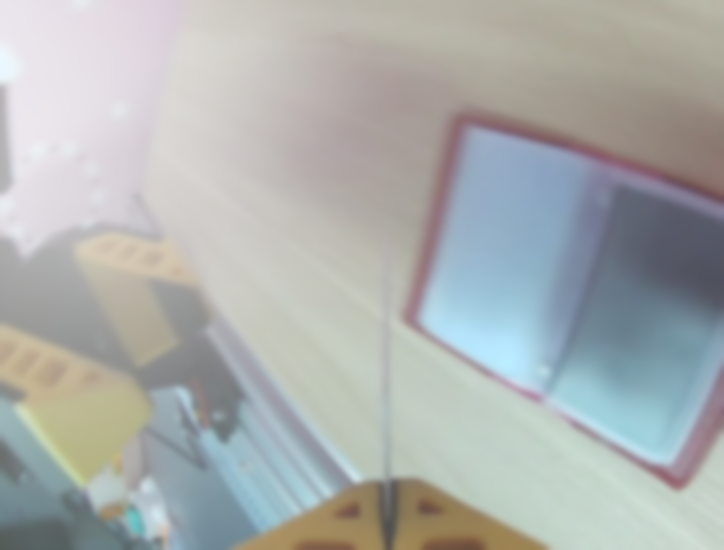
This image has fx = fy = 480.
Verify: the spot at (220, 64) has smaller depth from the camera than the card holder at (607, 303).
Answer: No
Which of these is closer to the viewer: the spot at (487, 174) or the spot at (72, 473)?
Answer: The spot at (72, 473)
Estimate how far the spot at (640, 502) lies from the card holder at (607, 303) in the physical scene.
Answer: Around 3.4 inches
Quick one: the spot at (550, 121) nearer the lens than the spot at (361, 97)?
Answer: Yes
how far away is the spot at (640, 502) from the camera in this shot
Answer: Around 5.9 inches
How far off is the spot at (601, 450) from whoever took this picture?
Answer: Around 6.5 inches
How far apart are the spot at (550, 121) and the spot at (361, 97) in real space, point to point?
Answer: Around 4.8 inches
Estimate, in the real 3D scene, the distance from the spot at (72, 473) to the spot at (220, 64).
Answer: Around 15.5 inches
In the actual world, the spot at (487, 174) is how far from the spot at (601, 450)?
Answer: Around 4.9 inches
